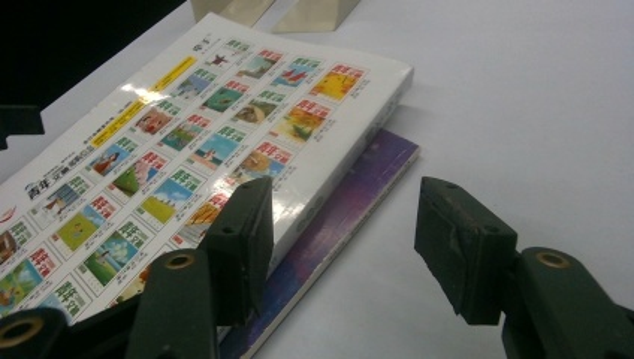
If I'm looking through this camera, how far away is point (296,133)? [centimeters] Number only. 18.2
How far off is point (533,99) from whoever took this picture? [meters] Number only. 0.185
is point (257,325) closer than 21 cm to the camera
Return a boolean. true
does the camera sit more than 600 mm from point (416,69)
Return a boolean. false
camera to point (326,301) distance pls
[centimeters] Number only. 14.8
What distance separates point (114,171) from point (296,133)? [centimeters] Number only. 11.4
